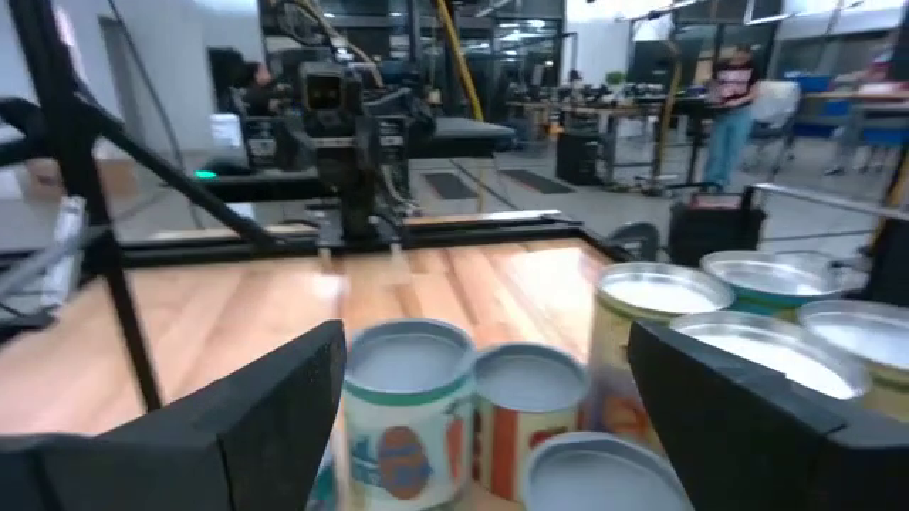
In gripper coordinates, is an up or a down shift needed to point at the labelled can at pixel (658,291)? Down.
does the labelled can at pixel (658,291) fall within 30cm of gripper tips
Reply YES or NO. YES
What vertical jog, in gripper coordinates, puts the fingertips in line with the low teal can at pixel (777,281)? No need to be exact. 2in down.
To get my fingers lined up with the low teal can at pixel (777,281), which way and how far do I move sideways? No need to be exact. 7in to the right.
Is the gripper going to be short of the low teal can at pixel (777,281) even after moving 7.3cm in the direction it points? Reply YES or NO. YES
